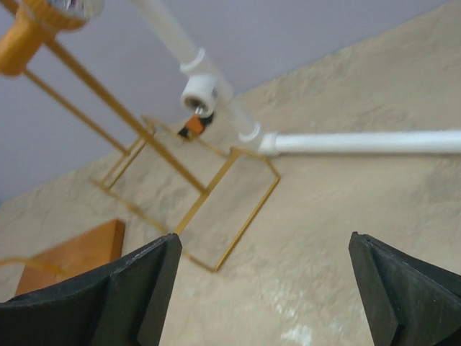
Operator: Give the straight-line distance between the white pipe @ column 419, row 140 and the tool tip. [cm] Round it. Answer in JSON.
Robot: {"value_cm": 27}
